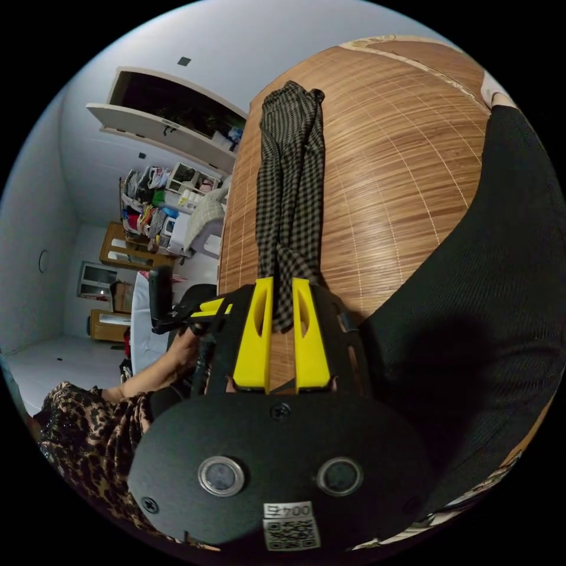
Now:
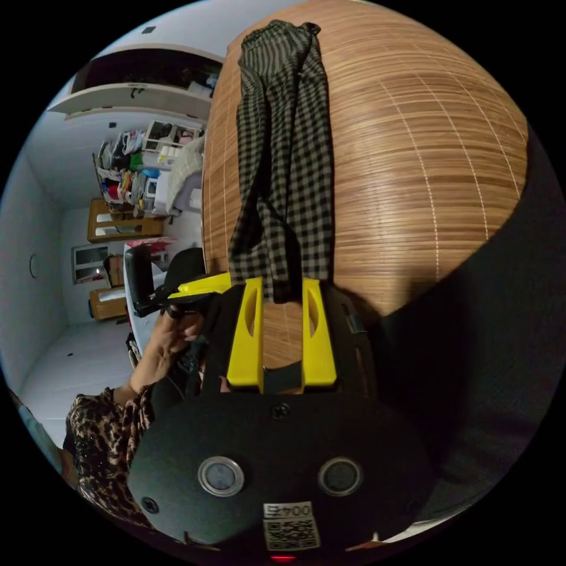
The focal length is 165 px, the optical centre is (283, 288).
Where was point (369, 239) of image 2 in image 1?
[351, 271]
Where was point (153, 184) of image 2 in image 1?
[171, 223]
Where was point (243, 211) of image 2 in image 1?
[257, 254]
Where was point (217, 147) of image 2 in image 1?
[239, 201]
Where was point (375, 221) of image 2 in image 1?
[354, 258]
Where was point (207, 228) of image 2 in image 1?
[224, 266]
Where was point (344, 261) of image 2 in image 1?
[333, 289]
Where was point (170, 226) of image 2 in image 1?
[180, 266]
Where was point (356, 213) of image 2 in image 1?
[340, 254]
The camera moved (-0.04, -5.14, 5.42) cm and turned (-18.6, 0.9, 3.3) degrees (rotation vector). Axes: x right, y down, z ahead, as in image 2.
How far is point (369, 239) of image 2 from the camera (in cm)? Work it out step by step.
In image 1: (351, 271)
Lens distortion: too large to triangulate
Estimated depth ≈ 16.3 cm
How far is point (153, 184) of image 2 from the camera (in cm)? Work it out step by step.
In image 1: (171, 223)
Lens distortion: too large to triangulate
Estimated depth ≈ 160.6 cm
